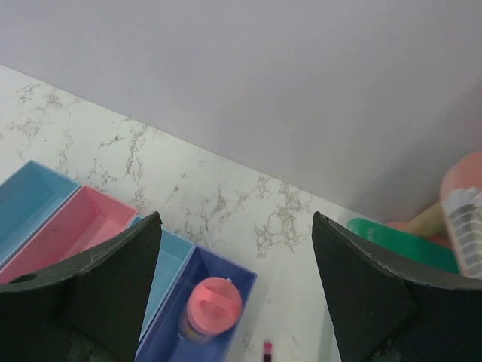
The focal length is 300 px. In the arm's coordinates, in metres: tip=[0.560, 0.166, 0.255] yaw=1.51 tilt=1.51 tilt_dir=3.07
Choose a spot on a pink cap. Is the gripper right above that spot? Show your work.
Pink cap: at (215, 303)
Where the gripper would land: (212, 288)
Offset right in the image ≈ 0.002 m
Offset up in the image ≈ -0.013 m
Image right, in the arm's axes = (cos(yaw), sin(yaw)) = (cos(1.51), sin(1.51)) = (0.061, 0.998)
Image up, in the arm's axes = (-sin(yaw), cos(yaw)) = (-0.998, 0.061)
Move = offset right · image right + offset up · image up = 0.002 · (0.061, 0.998) + (-0.013) · (-0.998, 0.061) = (0.013, 0.001) m
New position = tip + move = (0.560, 0.166) + (0.013, 0.001) = (0.573, 0.167) m
Distance to move = √(0.013² + 0.001²) = 0.013 m
Lined up (within 0.02 m)? 0.013 < 0.02, so yes
